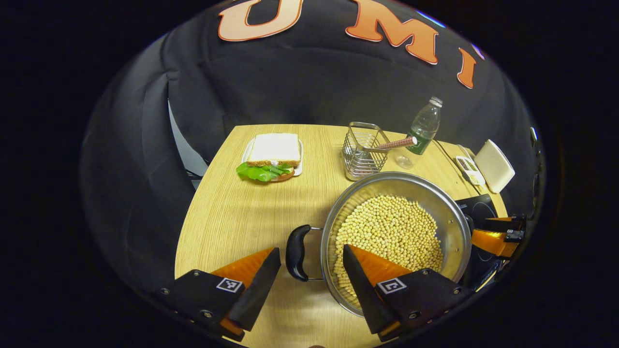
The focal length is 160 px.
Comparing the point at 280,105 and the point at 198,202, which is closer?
the point at 198,202

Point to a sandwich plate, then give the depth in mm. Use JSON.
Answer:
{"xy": [273, 157], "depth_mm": 266}

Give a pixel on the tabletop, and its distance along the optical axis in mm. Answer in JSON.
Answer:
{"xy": [227, 212], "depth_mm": 235}

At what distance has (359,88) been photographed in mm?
378

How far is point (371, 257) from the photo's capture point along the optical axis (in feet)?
0.35

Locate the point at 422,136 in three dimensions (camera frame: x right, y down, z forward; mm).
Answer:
(250, -100, 263)

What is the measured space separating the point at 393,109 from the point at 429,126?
9.30 inches

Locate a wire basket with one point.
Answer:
(362, 150)

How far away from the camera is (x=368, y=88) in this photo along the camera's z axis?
0.37 m

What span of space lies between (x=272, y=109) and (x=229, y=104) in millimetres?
165

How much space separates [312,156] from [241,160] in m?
0.17

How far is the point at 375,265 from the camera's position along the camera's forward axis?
93 millimetres

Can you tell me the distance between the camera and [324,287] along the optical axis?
16.4 cm

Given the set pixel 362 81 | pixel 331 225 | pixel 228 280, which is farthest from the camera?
pixel 362 81

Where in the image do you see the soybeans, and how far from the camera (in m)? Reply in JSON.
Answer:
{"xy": [387, 237], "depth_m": 0.195}

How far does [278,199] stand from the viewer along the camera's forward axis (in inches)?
10.40

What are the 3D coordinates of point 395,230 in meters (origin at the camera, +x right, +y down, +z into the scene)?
(0.135, 0.096, 0.202)

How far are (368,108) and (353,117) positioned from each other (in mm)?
68

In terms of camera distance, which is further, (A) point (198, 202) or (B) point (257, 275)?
(A) point (198, 202)

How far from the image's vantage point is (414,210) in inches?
8.74

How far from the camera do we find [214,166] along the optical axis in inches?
12.24
